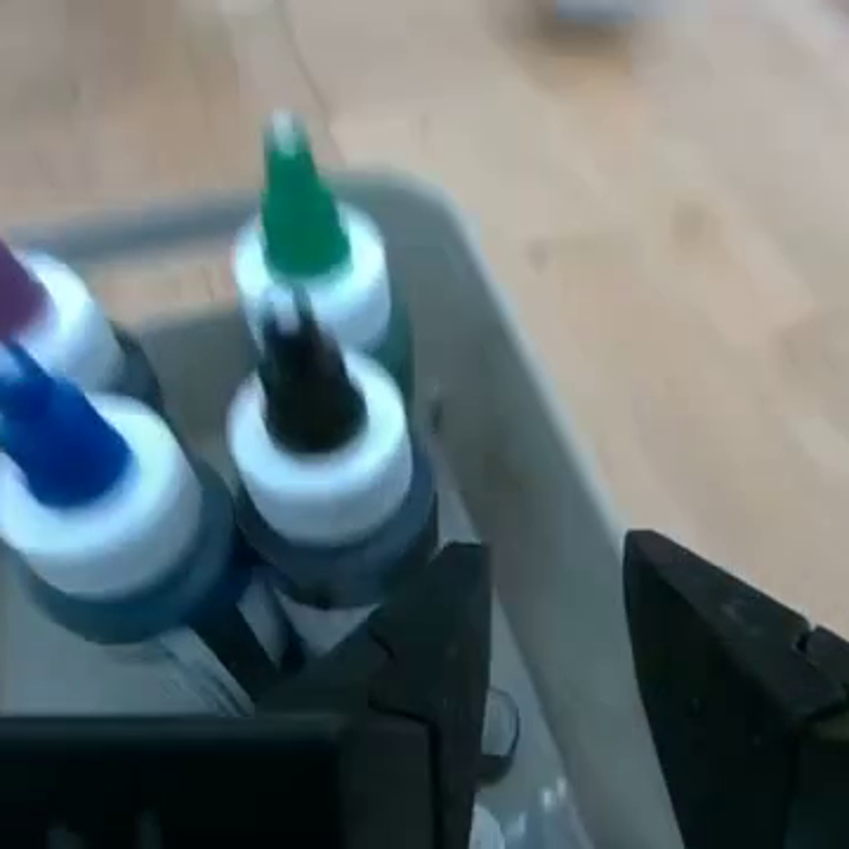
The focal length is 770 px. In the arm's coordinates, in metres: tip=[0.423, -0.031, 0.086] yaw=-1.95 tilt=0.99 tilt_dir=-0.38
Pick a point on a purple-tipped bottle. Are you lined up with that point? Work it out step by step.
Purple-tipped bottle: pixel (1, 295)
Going straight down, the gripper lands at: (525, 731)
Error right in the picture ≈ -0.085 m
Error up in the picture ≈ 0.035 m
Picture right, in the arm's axes = (cos(yaw), sin(yaw)) = (cos(-1.95), sin(-1.95)) = (-0.370, -0.929)
Picture up, in the arm's axes = (-sin(yaw), cos(yaw)) = (0.929, -0.370)
Move = error right × picture right + error up × picture up = -0.085 × (-0.370, -0.929) + 0.035 × (0.929, -0.370) = (0.064, 0.066) m
Goal = tip + move = (0.423, -0.031) + (0.064, 0.066) = (0.487, 0.035) m
Length of the move = √(0.064² + 0.066²) = 0.092 m
Lined up (within 0.02 m)? 0.092 ≥ 0.02, so no
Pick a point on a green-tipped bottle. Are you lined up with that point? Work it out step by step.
Green-tipped bottle: pixel (310, 248)
Going straight down, the gripper lands at: (525, 731)
Error right in the picture ≈ -0.039 m
Error up in the picture ≈ 0.047 m
Picture right, in the arm's axes = (cos(yaw), sin(yaw)) = (cos(-1.95), sin(-1.95)) = (-0.370, -0.929)
Picture up, in the arm's axes = (-sin(yaw), cos(yaw)) = (0.929, -0.370)
Move = error right × picture right + error up × picture up = -0.039 × (-0.370, -0.929) + 0.047 × (0.929, -0.370) = (0.058, 0.019) m
Goal = tip + move = (0.423, -0.031) + (0.058, 0.019) = (0.481, -0.012) m
Length of the move = √(0.058² + 0.019²) = 0.061 m
Lined up (within 0.02 m)? 0.061 ≥ 0.02, so no
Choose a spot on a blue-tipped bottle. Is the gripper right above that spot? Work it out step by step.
Blue-tipped bottle: pixel (107, 508)
Going straight down, the gripper lands at: (525, 731)
Error right in the picture ≈ -0.064 m
Error up in the picture ≈ 0.005 m
Picture right, in the arm's axes = (cos(yaw), sin(yaw)) = (cos(-1.95), sin(-1.95)) = (-0.370, -0.929)
Picture up, in the arm's axes = (-sin(yaw), cos(yaw)) = (0.929, -0.370)
Move = error right × picture right + error up × picture up = -0.064 × (-0.370, -0.929) + 0.005 × (0.929, -0.370) = (0.028, 0.058) m
Goal = tip + move = (0.423, -0.031) + (0.028, 0.058) = (0.451, 0.027) m
Length of the move = √(0.028² + 0.058²) = 0.064 m
Lined up (within 0.02 m)? 0.064 ≥ 0.02, so no
